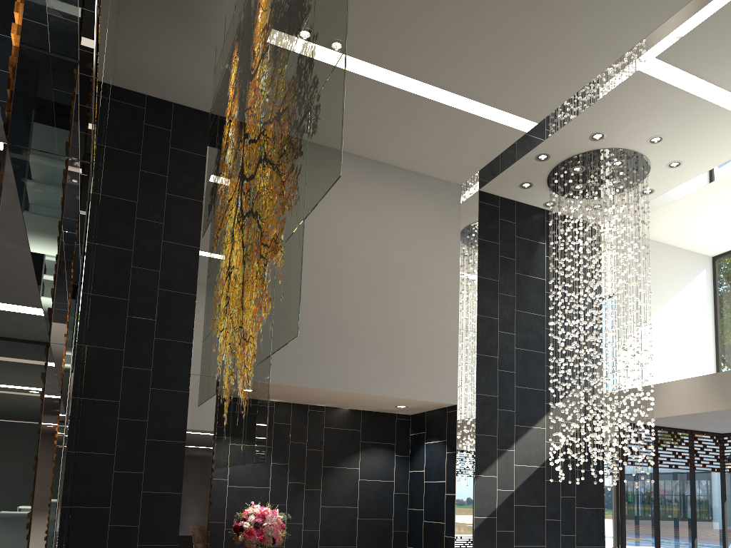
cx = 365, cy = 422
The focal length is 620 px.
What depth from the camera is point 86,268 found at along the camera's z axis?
2.87 meters

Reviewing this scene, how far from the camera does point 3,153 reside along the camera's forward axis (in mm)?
2368

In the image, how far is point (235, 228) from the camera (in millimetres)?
4446

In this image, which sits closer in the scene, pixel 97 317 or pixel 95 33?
pixel 95 33

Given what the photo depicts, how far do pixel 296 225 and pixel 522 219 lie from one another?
6943 mm

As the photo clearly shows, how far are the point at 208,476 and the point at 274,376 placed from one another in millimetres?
1393

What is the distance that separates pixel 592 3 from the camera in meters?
5.48

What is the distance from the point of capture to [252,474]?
835 centimetres

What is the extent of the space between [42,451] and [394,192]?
271 inches

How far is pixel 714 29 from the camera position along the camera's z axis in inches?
225

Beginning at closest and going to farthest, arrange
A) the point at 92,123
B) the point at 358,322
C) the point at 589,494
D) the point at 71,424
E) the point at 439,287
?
the point at 92,123
the point at 71,424
the point at 358,322
the point at 439,287
the point at 589,494

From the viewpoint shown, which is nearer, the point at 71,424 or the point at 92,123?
the point at 92,123

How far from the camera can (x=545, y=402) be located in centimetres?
894

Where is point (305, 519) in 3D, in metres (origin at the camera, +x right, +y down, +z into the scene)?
(-0.84, 1.37, 8.59)

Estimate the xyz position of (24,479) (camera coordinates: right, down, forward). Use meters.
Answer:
(-1.27, 0.21, 2.29)

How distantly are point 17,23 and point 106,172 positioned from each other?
5490 millimetres

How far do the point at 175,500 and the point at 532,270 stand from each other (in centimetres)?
598

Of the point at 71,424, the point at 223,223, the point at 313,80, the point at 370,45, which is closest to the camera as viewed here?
the point at 71,424

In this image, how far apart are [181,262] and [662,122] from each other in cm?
576

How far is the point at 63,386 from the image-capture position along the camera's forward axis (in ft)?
7.79

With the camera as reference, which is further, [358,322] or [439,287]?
[439,287]

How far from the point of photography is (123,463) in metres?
6.48

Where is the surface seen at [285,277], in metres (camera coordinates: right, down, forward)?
(-0.41, -0.73, 3.13)
